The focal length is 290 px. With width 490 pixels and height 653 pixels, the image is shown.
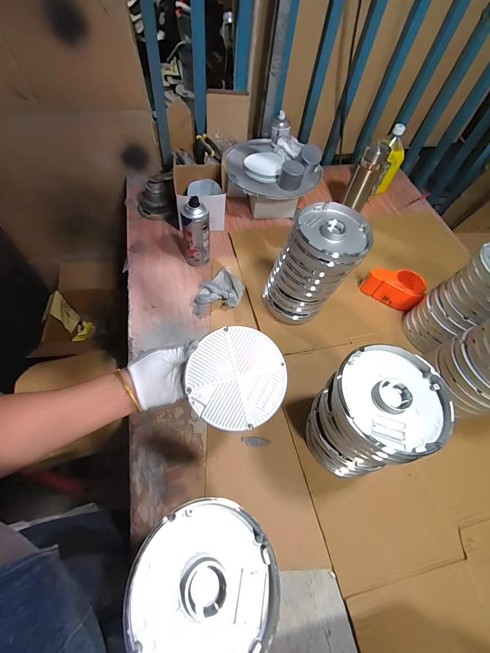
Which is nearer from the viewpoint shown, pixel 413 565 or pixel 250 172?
pixel 413 565

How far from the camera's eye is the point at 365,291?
71.3cm

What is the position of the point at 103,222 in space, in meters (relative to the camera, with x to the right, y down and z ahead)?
(-0.505, -0.372, 1.002)

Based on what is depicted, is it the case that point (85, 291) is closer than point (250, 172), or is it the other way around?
point (250, 172)

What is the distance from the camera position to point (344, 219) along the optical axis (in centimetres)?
52.8

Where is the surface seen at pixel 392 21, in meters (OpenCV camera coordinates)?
(0.374, -0.775, 0.717)

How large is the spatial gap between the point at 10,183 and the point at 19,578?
3.393 feet

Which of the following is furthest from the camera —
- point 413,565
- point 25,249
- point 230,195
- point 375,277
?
point 25,249

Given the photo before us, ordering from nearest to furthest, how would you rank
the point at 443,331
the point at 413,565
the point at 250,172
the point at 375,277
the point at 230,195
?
the point at 413,565, the point at 443,331, the point at 375,277, the point at 250,172, the point at 230,195

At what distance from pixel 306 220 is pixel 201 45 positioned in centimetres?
60.0

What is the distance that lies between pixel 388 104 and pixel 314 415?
0.980 meters

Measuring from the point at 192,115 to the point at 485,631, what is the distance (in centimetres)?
121.5

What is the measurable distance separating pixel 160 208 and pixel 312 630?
2.969 feet

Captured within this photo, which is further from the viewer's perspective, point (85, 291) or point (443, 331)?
point (85, 291)

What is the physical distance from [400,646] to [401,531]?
13.4 centimetres

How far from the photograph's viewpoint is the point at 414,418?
14.06 inches

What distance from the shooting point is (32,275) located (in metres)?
1.021

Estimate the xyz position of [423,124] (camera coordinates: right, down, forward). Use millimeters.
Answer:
(602, -681, 962)

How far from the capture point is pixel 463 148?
3.538ft

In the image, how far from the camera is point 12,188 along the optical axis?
0.840 meters

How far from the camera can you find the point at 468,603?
0.426 meters

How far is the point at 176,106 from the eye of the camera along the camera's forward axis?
813 millimetres

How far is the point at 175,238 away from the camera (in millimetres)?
766
